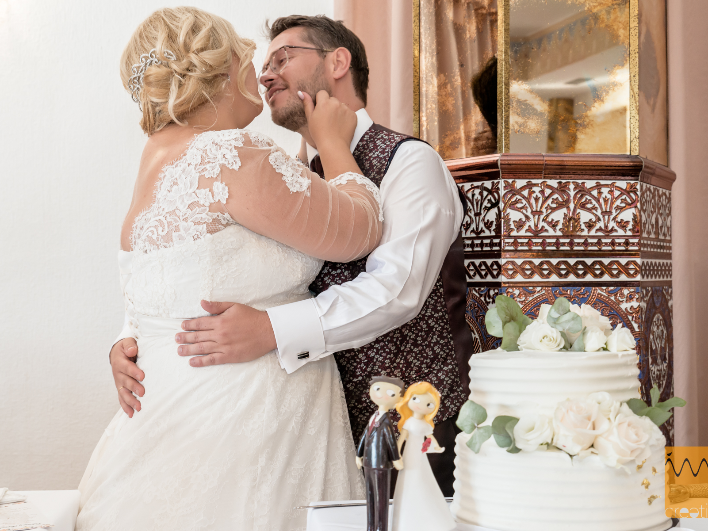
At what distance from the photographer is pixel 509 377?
918mm

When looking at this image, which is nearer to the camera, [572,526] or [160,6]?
[572,526]

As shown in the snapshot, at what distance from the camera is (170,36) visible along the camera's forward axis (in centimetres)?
148

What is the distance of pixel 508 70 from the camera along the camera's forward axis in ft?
6.12

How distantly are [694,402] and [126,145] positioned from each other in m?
2.38

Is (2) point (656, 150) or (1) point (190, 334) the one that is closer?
(1) point (190, 334)

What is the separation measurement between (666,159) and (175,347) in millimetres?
1706

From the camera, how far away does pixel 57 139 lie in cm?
250

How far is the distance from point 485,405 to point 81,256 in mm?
2001

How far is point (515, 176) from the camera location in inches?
71.8

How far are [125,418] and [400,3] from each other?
186 cm

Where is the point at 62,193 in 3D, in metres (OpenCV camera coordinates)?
(-1.12, -0.28, 2.49)

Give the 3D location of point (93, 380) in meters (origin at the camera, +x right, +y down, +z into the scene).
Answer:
(-1.01, 0.45, 2.52)

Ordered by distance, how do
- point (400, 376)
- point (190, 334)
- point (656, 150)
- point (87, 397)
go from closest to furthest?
1. point (190, 334)
2. point (400, 376)
3. point (656, 150)
4. point (87, 397)

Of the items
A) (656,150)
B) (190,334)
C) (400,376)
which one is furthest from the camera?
(656,150)

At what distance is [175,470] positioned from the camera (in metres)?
1.35

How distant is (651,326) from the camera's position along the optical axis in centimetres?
188

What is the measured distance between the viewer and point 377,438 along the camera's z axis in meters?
0.88

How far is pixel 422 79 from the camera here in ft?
7.10

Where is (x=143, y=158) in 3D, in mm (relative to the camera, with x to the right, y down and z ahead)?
(-504, -256, 1550)

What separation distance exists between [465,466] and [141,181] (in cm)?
99

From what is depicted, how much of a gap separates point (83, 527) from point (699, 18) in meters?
2.63

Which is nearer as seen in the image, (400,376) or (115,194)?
(400,376)
